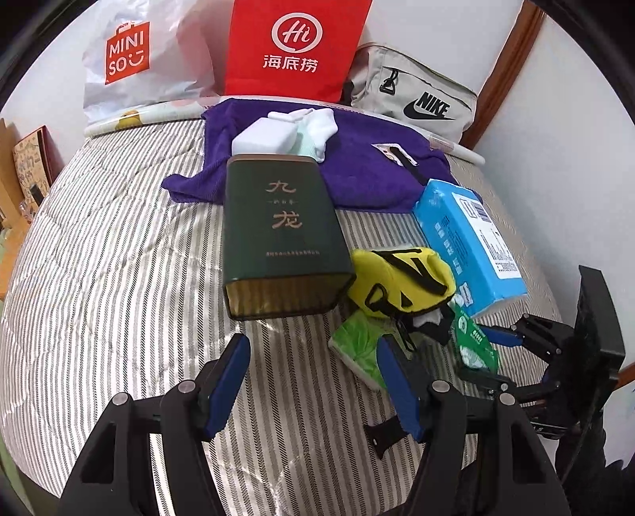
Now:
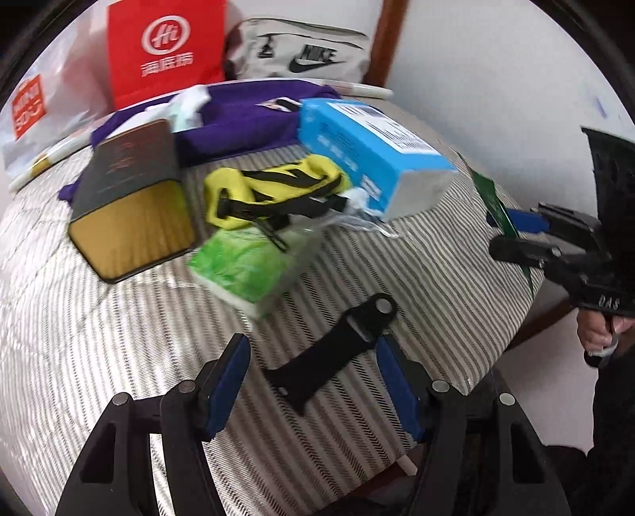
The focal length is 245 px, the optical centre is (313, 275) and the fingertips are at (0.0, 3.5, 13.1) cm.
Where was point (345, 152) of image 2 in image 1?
[456, 253]
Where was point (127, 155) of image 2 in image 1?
[289, 208]
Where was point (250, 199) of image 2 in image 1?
[399, 304]
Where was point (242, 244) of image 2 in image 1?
[378, 331]
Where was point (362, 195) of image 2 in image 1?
[460, 303]
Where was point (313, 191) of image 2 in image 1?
[437, 303]
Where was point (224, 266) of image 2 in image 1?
[365, 350]
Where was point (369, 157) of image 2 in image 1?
[474, 271]
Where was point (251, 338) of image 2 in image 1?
[362, 402]
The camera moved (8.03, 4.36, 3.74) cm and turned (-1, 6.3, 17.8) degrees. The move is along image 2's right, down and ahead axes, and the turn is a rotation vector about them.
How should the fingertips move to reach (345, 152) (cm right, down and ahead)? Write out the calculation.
In image 1: (456, 253)
Lens distortion: too large to triangulate
Depth: about 19.6 cm
Right of the camera: about 2.9 cm
Down from the camera: about -11.0 cm
Offset = (right, down, depth) - fingertips = (2.9, -11.0, 19.6) - (0.0, 3.5, 13.1) = (2.9, -14.5, 6.5) cm
Would the fingertips close on that exact spot? no
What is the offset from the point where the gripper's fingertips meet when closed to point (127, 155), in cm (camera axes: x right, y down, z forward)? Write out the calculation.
In image 1: (289, 208)
Lens distortion: too large to triangulate
Depth: about 11.4 cm
Right of the camera: about -12.5 cm
Down from the camera: about -8.1 cm
Offset = (right, down, depth) - fingertips = (-12.5, -8.1, 11.4) - (0.0, 3.5, 13.1) = (-12.5, -11.6, -1.7) cm
Would the fingertips close on that exact spot? no
